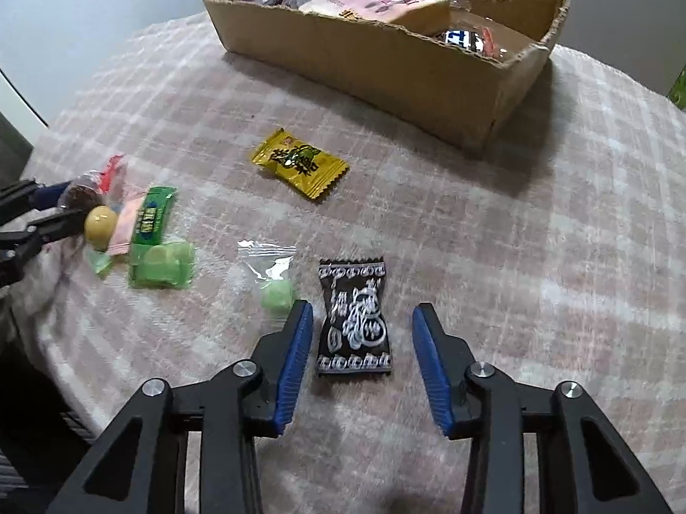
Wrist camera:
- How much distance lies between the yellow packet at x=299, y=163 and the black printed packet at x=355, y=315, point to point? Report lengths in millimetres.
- approx 84 millimeters
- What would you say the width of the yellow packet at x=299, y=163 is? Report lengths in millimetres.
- Looks like 25 millimeters.
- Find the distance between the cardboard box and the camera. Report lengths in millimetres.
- Somewhere near 141 millimeters.
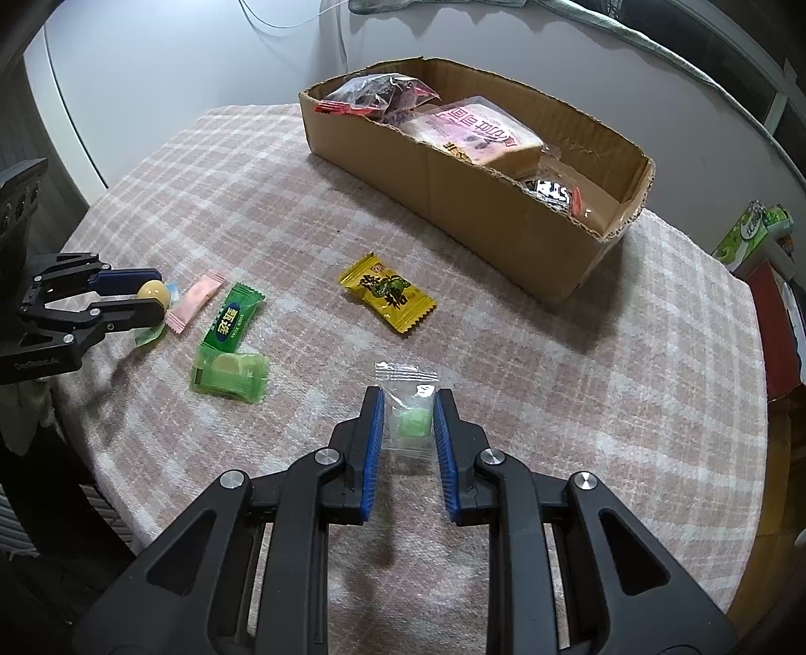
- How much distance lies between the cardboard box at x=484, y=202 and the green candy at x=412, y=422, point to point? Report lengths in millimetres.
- approx 111 millimeters
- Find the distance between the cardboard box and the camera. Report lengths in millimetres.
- Somewhere near 147 millimeters.
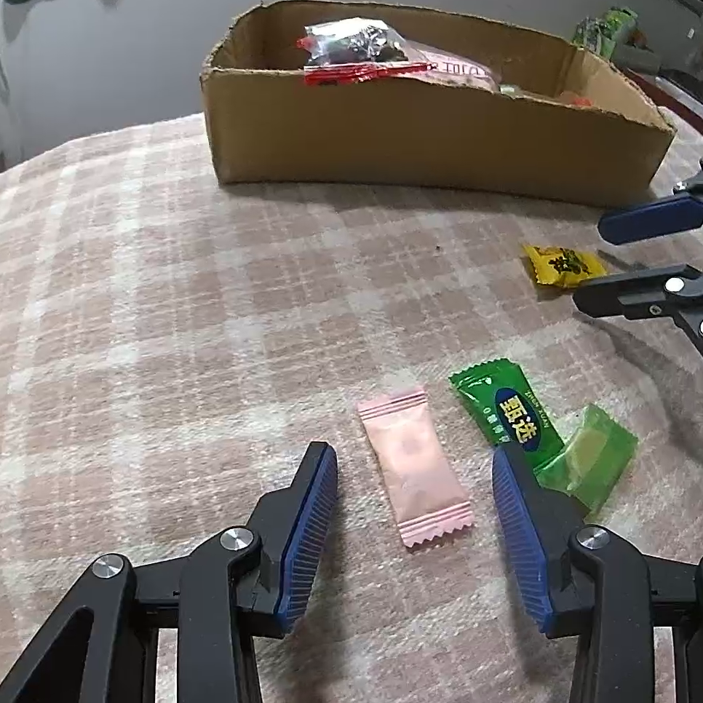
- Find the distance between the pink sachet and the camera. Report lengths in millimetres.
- Somewhere near 128 millimeters.
